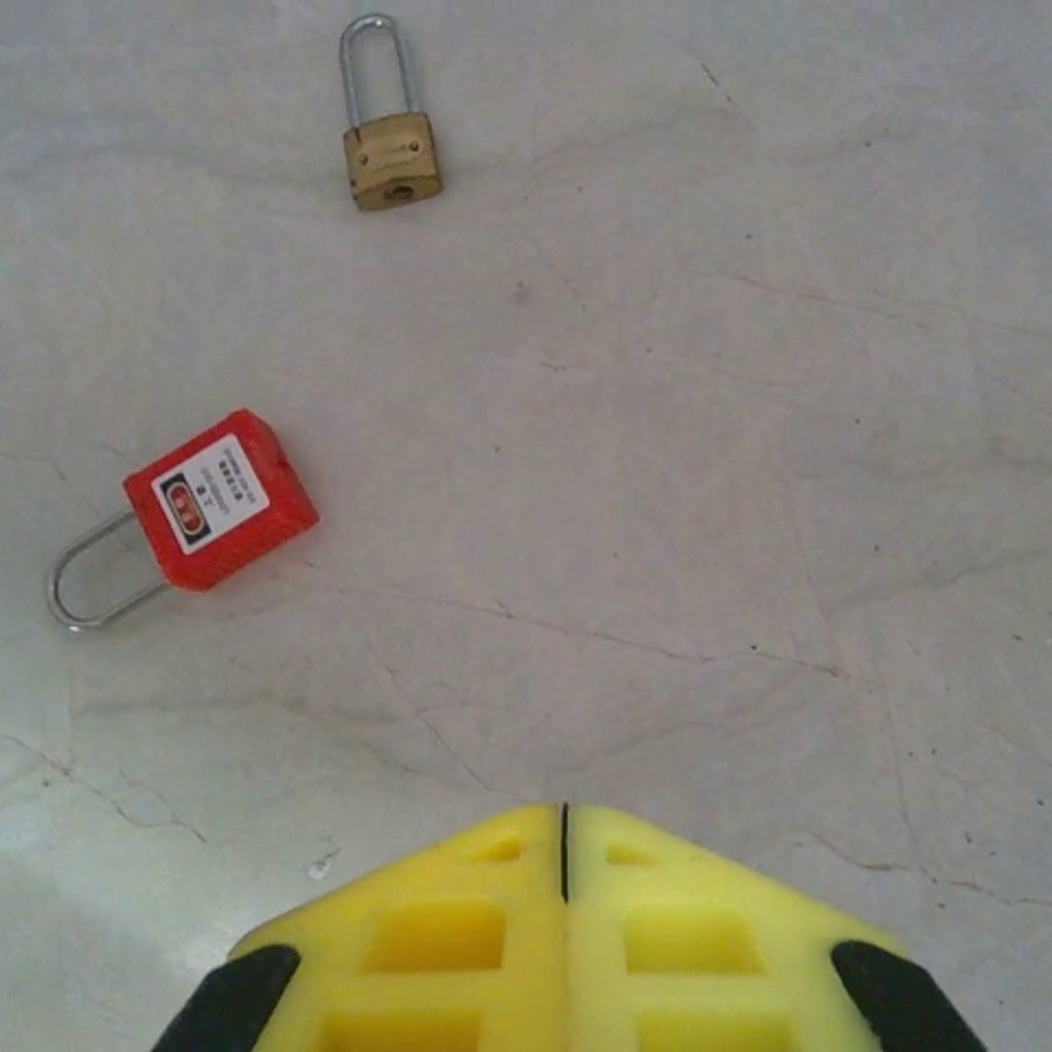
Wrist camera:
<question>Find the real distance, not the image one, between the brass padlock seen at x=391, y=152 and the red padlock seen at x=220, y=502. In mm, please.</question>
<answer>128</answer>
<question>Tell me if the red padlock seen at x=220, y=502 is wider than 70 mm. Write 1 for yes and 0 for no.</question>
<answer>0</answer>
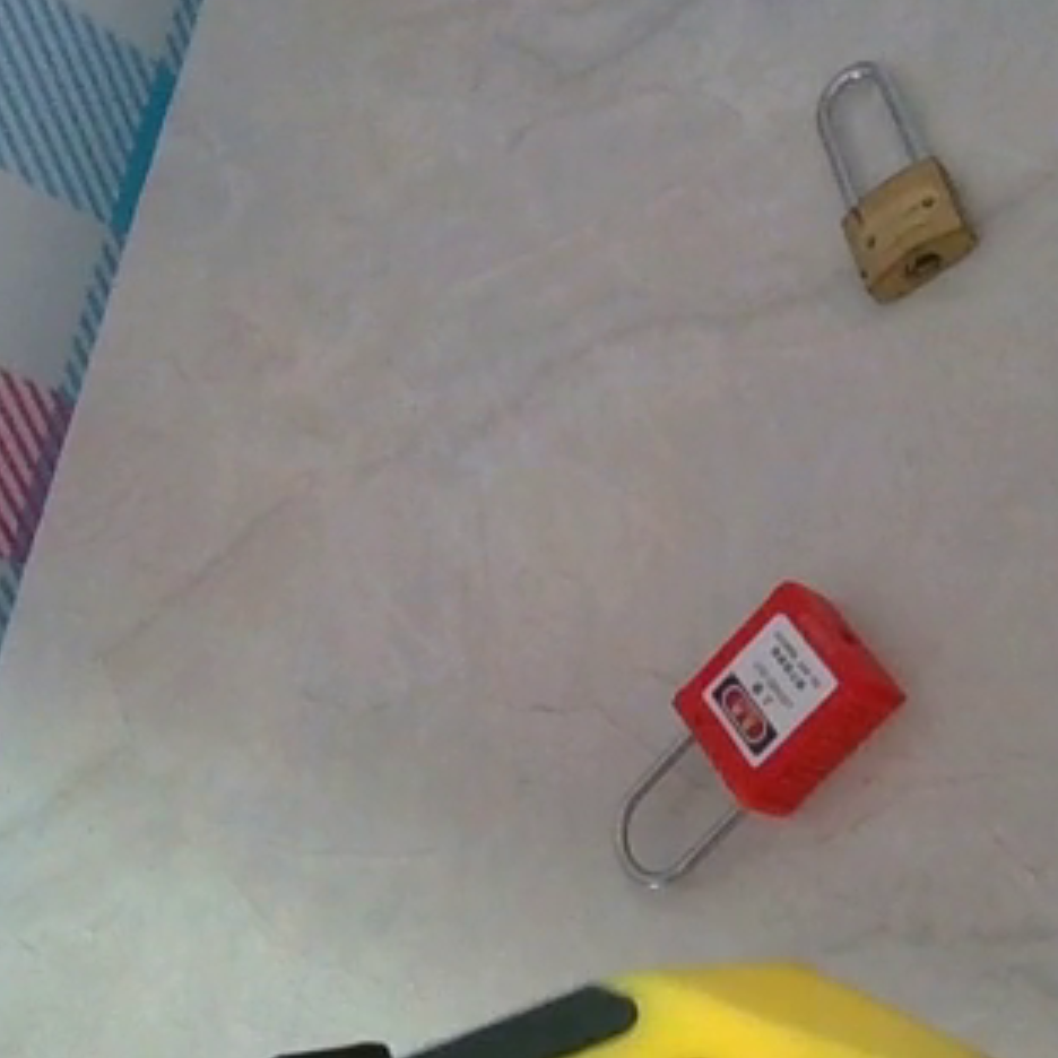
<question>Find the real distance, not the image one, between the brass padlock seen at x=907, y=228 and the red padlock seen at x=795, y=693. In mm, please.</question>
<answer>124</answer>
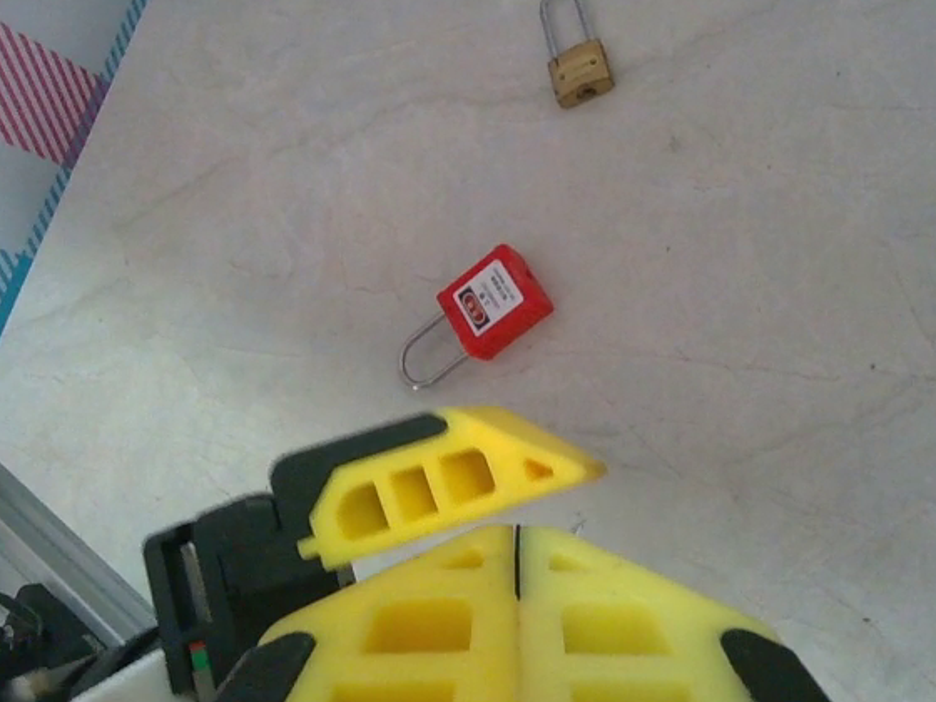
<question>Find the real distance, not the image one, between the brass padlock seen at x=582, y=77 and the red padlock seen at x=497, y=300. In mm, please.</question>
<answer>122</answer>
